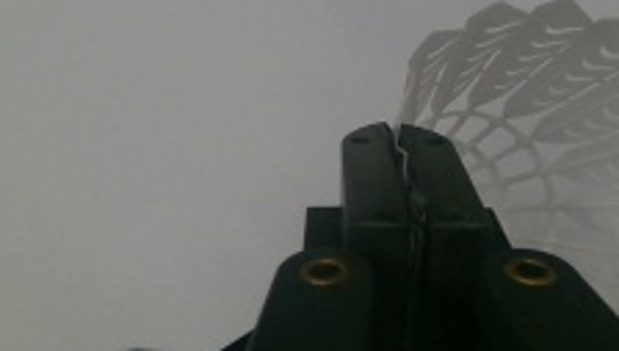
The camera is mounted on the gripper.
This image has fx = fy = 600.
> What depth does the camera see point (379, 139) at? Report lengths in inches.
It's 4.2 inches away.
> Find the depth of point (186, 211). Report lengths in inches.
8.9 inches from the camera.
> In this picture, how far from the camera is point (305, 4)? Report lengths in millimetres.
The camera is 240 millimetres from point (305, 4).
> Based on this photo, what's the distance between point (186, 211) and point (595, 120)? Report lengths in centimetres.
They're about 14.5 centimetres apart.
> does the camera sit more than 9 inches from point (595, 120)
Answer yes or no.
no
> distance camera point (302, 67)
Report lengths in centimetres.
I'd estimate 23.1 centimetres.
